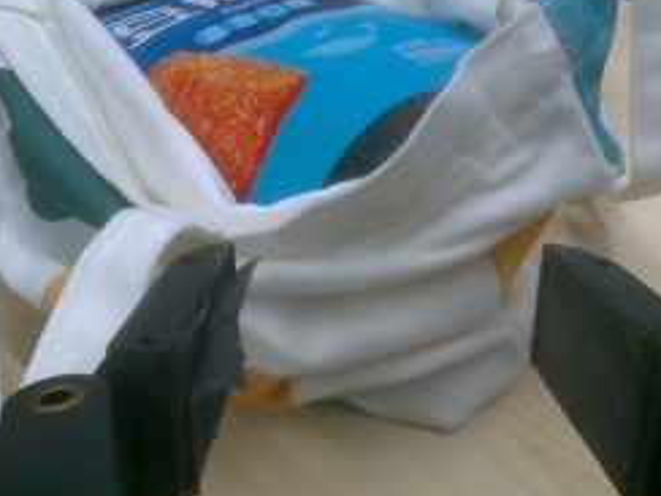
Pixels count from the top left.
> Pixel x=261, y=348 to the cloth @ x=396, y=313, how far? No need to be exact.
Around 43 mm
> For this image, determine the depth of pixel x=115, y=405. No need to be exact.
Around 68 mm
